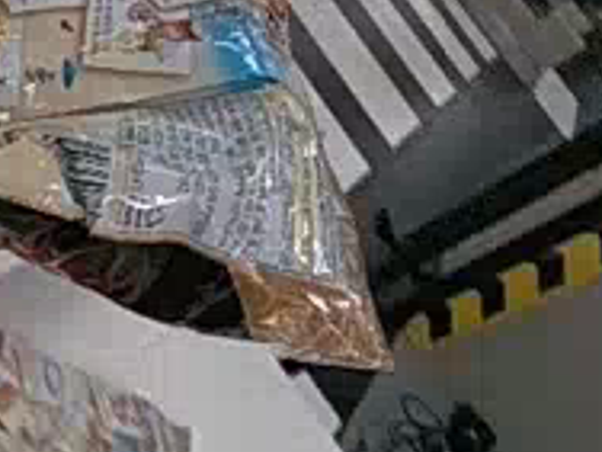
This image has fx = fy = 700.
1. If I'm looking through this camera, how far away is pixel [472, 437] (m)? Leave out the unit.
2.22
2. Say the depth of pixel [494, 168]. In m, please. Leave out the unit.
4.19
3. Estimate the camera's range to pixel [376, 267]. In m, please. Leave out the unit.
2.34
